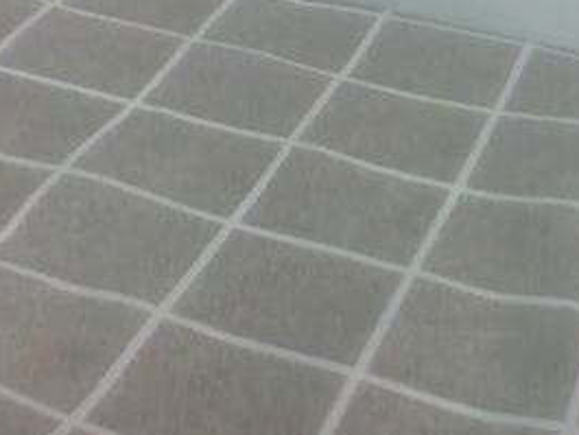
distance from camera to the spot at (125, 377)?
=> That's 0.293 m.
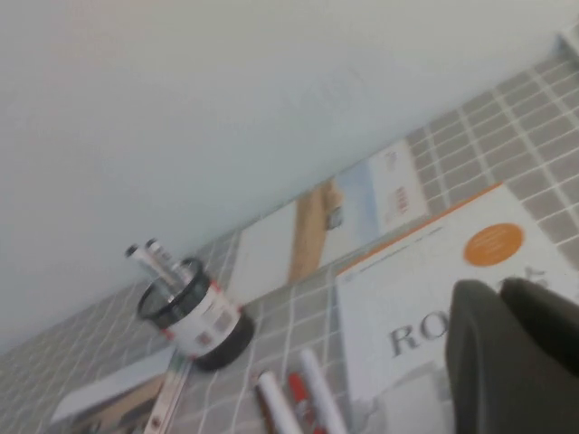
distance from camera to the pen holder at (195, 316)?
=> That's 0.550 m.
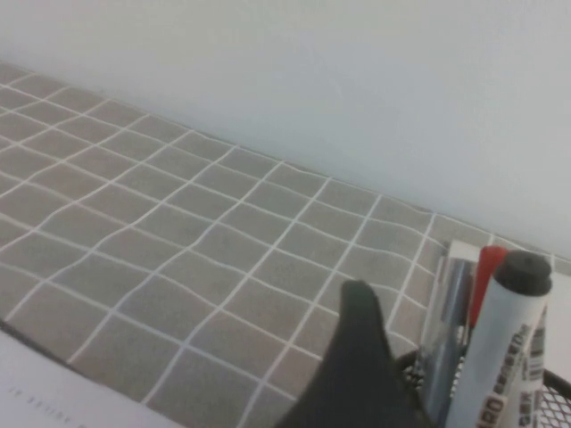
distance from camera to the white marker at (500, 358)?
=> That's 0.155 m.
